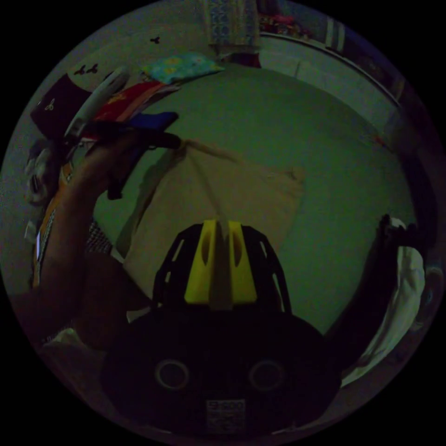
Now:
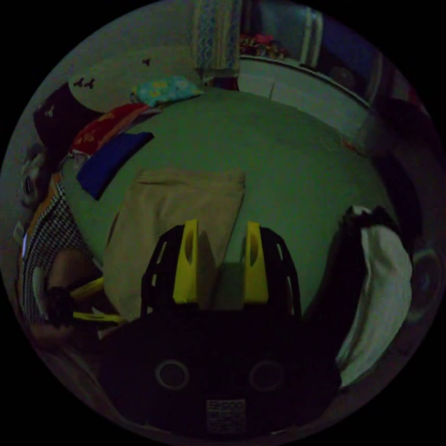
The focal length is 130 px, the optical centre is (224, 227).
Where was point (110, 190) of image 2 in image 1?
[134, 180]
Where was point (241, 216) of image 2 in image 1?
[296, 217]
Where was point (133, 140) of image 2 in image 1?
[154, 120]
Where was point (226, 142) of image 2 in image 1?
[268, 126]
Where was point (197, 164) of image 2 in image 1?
[239, 150]
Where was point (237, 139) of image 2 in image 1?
[279, 123]
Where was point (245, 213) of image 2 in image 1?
[299, 214]
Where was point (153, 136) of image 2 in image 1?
[177, 116]
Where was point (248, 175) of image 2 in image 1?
[298, 169]
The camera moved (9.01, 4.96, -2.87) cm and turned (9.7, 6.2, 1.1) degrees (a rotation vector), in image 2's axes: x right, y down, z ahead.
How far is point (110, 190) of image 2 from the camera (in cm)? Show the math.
Match in image 1: (134, 180)
Lens distortion: too large to triangulate
Depth by eye ≈ 37.1 cm
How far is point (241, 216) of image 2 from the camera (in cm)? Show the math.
Match in image 1: (296, 217)
Lens distortion: too large to triangulate
Depth by eye ≈ 31.5 cm
